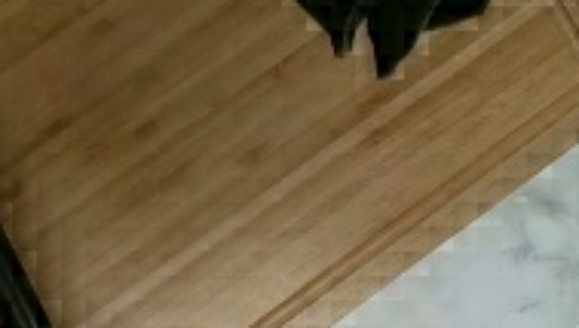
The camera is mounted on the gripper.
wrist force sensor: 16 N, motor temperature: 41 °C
What is the true 3D distance from the surface at [136, 255] to the bamboo cutting board at [212, 167]? I need it in m. Just the number.
0.061
At what distance from the camera does the surface at [136, 255] appear? I need it in m. Just the number.
0.484
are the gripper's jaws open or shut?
the two dark tips at the top have a small gap between them, so if those are the jaws they look slightly open.
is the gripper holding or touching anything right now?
it doesn't look like it's holding anything, though i can't tell for sure whether the dark tips are touching the surface below.
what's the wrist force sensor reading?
the wrist force sensor reads 16 N.
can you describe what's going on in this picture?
a wooden board with a striped grain and a groove near its edge fills most of the view, and it looks bare. a white and grey marbled surface shows at the bottom right. there are dark pointed tips poking in at the top and something dark at the left edge.
